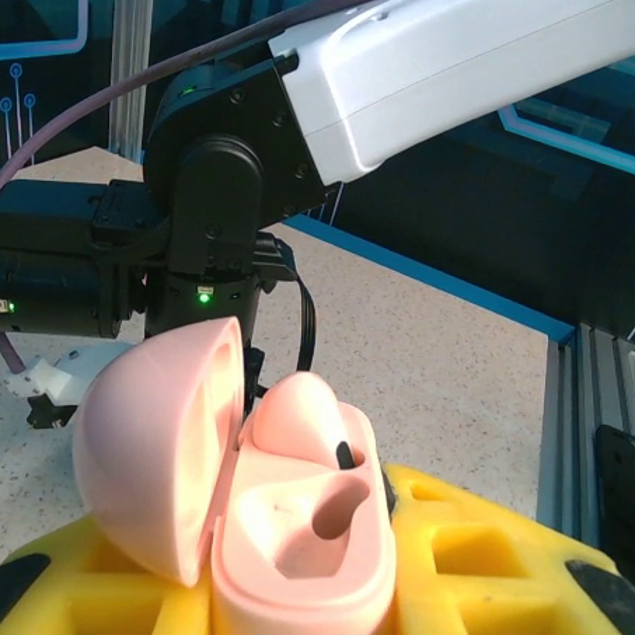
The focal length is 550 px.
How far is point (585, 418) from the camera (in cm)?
55.4
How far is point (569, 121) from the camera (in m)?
0.63
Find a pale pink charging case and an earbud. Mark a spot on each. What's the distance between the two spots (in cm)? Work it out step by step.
Pale pink charging case: pixel (177, 487), depth ≈ 5.3 cm
Earbud: pixel (299, 424), depth ≈ 7.6 cm
Difference across the image ≈ 1.2 cm
Depth difference = 7.6 − 5.3 = 2.3 cm
Total distance = √(difference across the image² + depth difference²) = √(1.2² + 2.3²) = 2.6 cm
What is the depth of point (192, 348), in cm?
6.9
